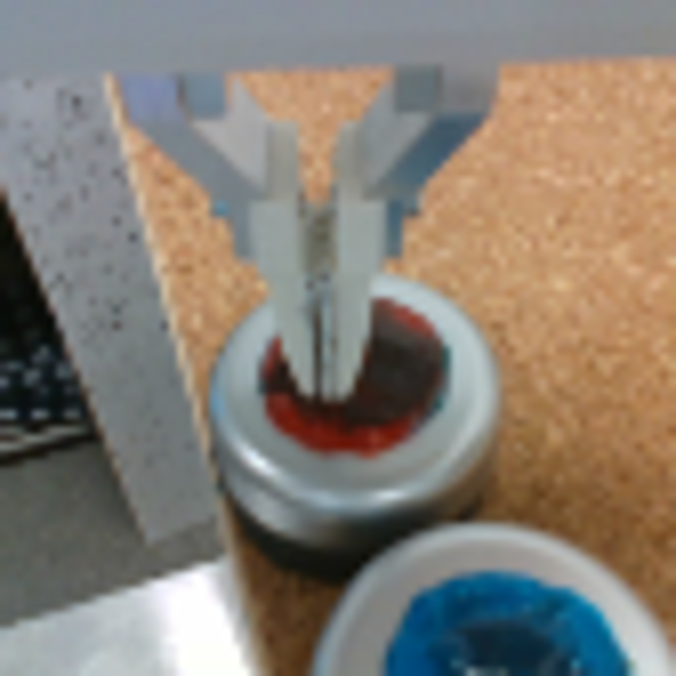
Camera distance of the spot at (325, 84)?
about 32.7 centimeters

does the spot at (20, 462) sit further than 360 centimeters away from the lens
nope

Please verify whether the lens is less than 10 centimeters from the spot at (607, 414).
nope

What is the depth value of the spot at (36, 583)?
about 145.5 centimeters

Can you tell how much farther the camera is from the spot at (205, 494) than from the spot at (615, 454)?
about 126.6 centimeters

